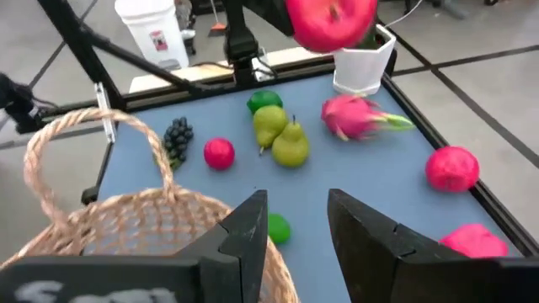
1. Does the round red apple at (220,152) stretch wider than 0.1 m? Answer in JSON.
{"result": false}
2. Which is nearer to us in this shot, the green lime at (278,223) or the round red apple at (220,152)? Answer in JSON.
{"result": "green lime"}
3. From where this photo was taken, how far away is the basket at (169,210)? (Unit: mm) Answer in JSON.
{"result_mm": 362}
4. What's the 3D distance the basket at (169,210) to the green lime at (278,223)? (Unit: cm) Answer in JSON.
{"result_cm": 17.7}
